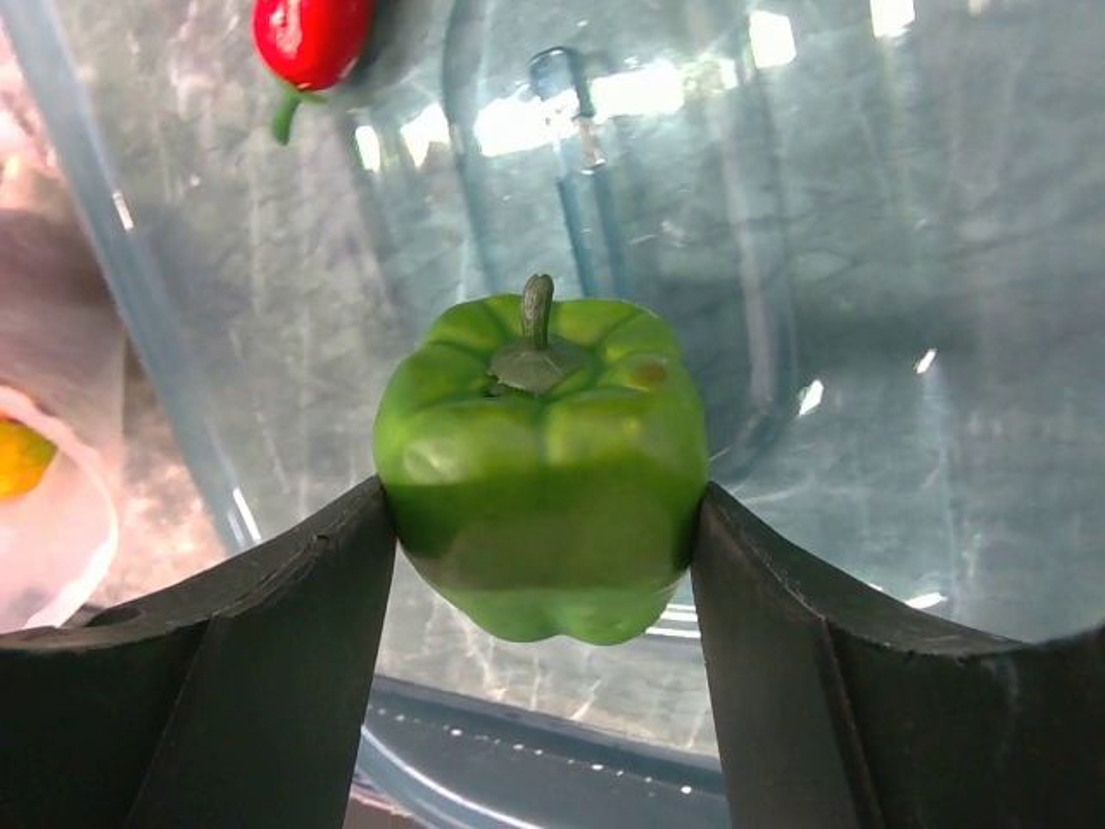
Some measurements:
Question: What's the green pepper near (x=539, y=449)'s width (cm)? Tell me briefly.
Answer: Somewhere near 6.4 cm.

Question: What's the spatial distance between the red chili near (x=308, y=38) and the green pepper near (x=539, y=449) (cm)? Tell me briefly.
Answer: Straight line: 15.8 cm.

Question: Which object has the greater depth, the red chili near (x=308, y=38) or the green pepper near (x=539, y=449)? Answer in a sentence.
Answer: The red chili sits farther back.

